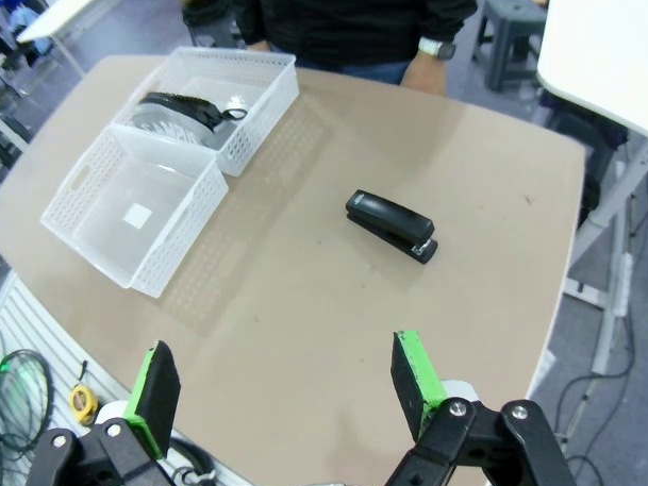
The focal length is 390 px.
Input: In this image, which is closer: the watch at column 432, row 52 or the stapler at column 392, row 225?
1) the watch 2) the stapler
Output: 2) the stapler
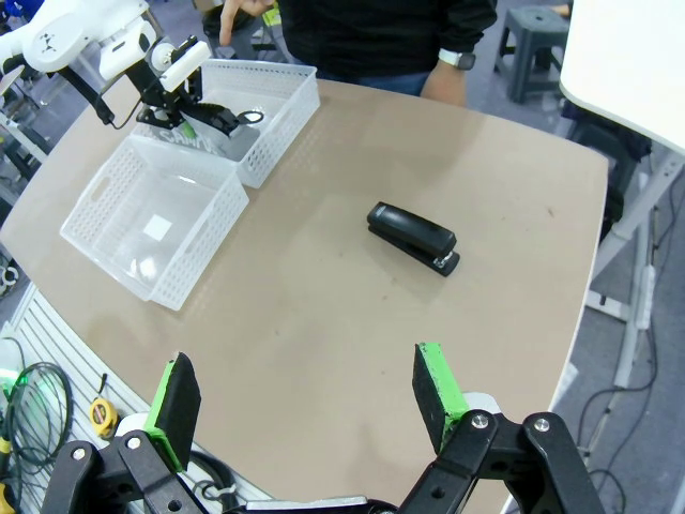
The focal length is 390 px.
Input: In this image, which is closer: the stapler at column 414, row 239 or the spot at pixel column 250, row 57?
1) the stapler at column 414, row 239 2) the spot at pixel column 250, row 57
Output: 1) the stapler at column 414, row 239
